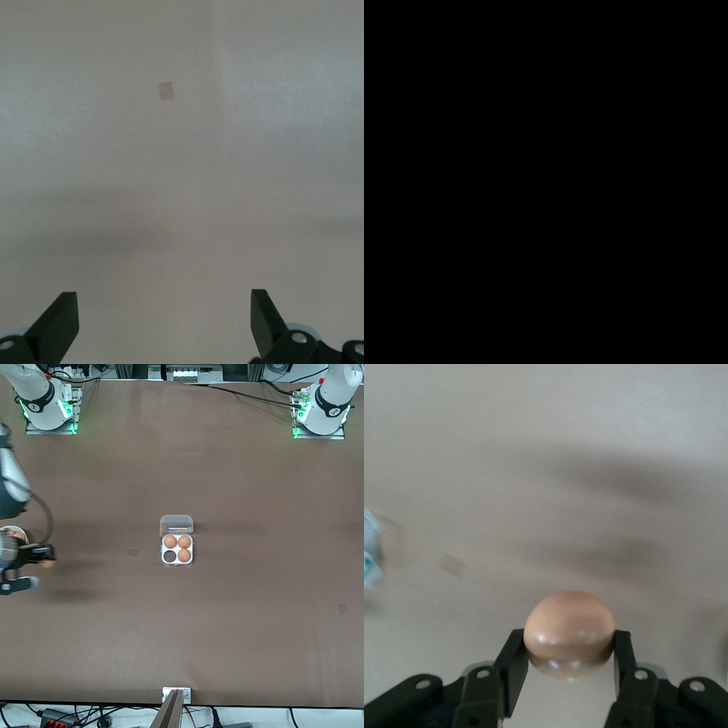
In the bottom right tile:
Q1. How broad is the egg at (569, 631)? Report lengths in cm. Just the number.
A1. 4.1

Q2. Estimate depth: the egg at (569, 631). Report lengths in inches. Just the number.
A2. 5.4

